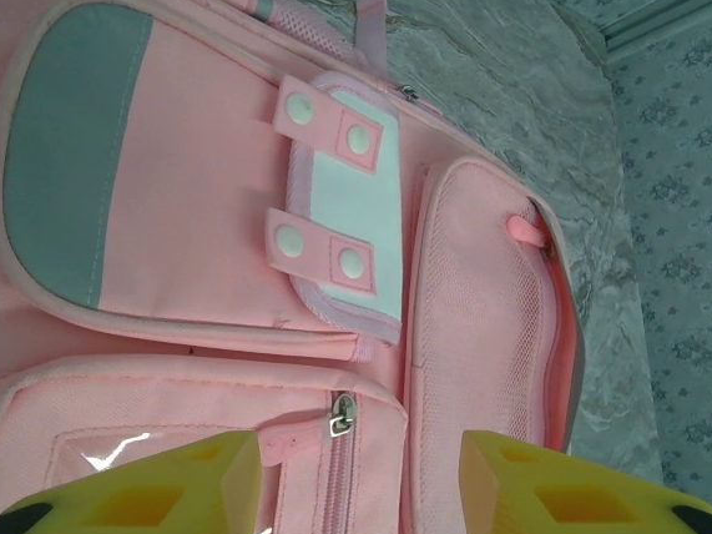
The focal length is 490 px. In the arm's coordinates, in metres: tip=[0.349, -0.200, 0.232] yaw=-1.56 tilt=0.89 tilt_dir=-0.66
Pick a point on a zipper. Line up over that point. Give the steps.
Zipper: pixel (344, 407)
Spot straight below the gripper: (198, 423)
Offset right in the image: about 0.059 m
Offset up in the image: about 0.003 m
Image right, in the arm's axes = (cos(yaw), sin(yaw)) = (cos(-1.56), sin(-1.56)) = (0.011, -1.000)
Image up, in the arm's axes = (-sin(yaw), cos(yaw)) = (1.000, 0.011)
Move = offset right * image right + offset up * image up = 0.059 * (0.011, -1.000) + 0.003 * (1.000, 0.011) = (0.004, -0.059) m
Goal = tip + move = (0.349, -0.200) + (0.004, -0.059) = (0.353, -0.259) m
Length of the move = sqrt(0.004^2 + (-0.059)^2) = 0.059 m
Lined up already (within 0.02 m)? 0.059 >= 0.02, so no
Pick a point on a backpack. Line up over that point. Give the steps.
Backpack: pixel (217, 230)
Spot straight below the gripper: (198, 423)
Offset right in the image: about 0.004 m
Offset up in the image: about 0.067 m
Image right, in the arm's axes = (cos(yaw), sin(yaw)) = (cos(-1.56), sin(-1.56)) = (0.011, -1.000)
Image up, in the arm's axes = (-sin(yaw), cos(yaw)) = (1.000, 0.011)
Move = offset right * image right + offset up * image up = 0.004 * (0.011, -1.000) + 0.067 * (1.000, 0.011) = (0.067, -0.003) m
Goal = tip + move = (0.349, -0.200) + (0.067, -0.003) = (0.416, -0.203) m
Length of the move = sqrt(0.067^2 + (-0.003)^2) = 0.067 m
Lined up already (within 0.02 m)? 0.067 >= 0.02, so no
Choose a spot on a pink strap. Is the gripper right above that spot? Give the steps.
Pink strap: pixel (369, 30)
Spot straight below the gripper: (198, 423)
Offset right in the image: about 0.169 m
Offset up in the image: about 0.302 m
Image right, in the arm's axes = (cos(yaw), sin(yaw)) = (cos(-1.56), sin(-1.56)) = (0.011, -1.000)
Image up, in the arm's axes = (-sin(yaw), cos(yaw)) = (1.000, 0.011)
Move = offset right * image right + offset up * image up = 0.169 * (0.011, -1.000) + 0.302 * (1.000, 0.011) = (0.304, -0.166) m
Goal = tip + move = (0.349, -0.200) + (0.304, -0.166) = (0.653, -0.366) m
Length of the move = sqrt(0.304^2 + (-0.166)^2) = 0.346 m
Lined up (within 0.02 m)? 0.346 >= 0.02, so no
